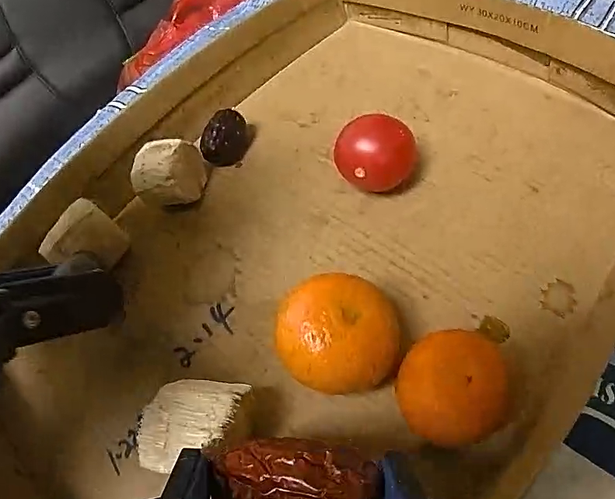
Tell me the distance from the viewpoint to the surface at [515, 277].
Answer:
about 0.155 metres
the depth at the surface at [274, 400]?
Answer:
about 0.147 metres
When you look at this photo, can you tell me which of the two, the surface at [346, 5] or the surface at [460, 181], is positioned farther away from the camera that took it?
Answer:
the surface at [346, 5]
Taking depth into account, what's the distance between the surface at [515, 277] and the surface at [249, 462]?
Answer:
about 0.109 metres
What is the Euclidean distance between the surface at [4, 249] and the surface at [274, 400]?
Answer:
about 0.139 metres
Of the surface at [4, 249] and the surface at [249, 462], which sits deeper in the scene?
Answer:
the surface at [4, 249]
